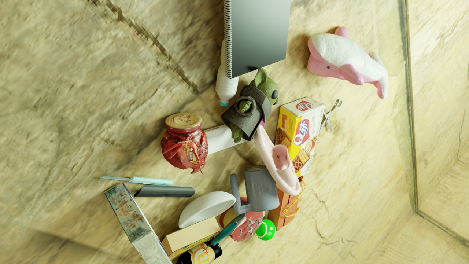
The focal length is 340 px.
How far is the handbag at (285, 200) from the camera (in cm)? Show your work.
Edges: (299, 178), (280, 228)
Real span ≈ 17.4 cm
Span in pixels = √((299 - 280)² + (228 - 178)²) = 53 px
Depth = focal length × real span / span in pixels = 340 × 17.4 / 53 = 111.6 cm
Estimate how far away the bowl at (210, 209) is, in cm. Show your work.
Edges: (179, 219), (236, 198)
Real span ≈ 14.6 cm
Span in pixels = √((236 - 179)² + (219 - 198)²) = 61 px
Depth = focal length × real span / span in pixels = 340 × 14.6 / 61 = 81.4 cm
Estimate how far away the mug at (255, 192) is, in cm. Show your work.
Edges: (253, 166), (259, 211)
Real span ≈ 11.8 cm
Span in pixels = √((259 - 253)² + (211 - 166)²) = 45 px
Depth = focal length × real span / span in pixels = 340 × 11.8 / 45 = 89.2 cm
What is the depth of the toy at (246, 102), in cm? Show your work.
Edges: (275, 82), (231, 136)
Real span ≈ 14.8 cm
Span in pixels = √((275 - 231)² + (136 - 82)²) = 70 px
Depth = focal length × real span / span in pixels = 340 × 14.8 / 70 = 71.9 cm
